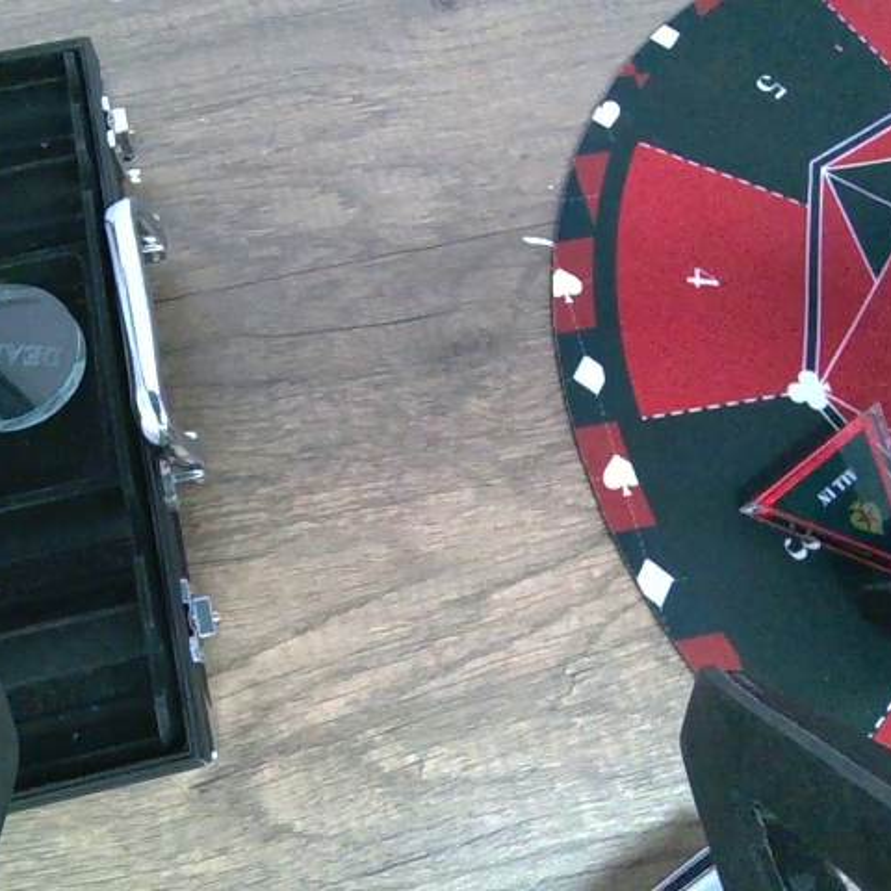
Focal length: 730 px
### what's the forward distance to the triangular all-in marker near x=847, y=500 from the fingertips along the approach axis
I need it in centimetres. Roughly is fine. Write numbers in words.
seventeen centimetres

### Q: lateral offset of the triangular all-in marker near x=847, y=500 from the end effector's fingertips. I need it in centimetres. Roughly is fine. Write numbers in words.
nineteen centimetres to the right

